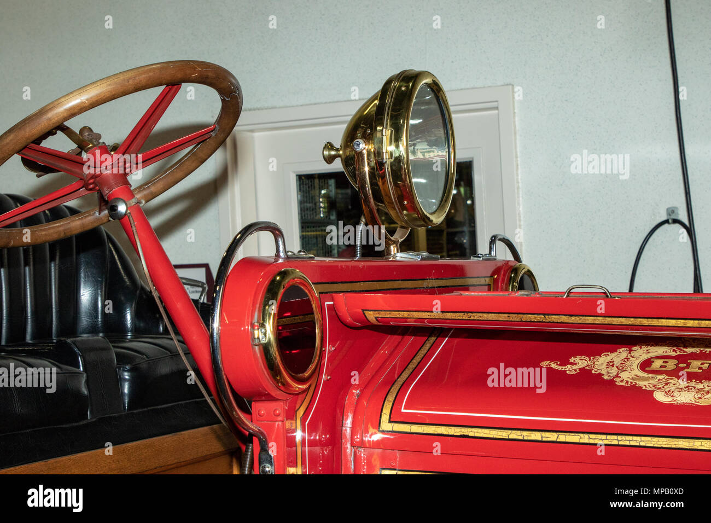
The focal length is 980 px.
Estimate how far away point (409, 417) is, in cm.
143.3
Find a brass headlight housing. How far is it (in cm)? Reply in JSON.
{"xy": [401, 152], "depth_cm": 168.8}
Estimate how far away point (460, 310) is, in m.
1.415
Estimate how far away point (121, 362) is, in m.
2.187
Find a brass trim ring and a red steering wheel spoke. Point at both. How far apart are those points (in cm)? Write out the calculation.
Brass trim ring: at (272, 331), depth ≈ 135.1 cm
Red steering wheel spoke: at (174, 146), depth ≈ 166.5 cm
Offset across the image ≈ 34.9 cm
Depth offset = 166.5 - 135.1 = 31.4 cm
Straight-line distance = √(offset across the image² + depth offset²) = √(34.9² + 31.4²) = 46.9 cm
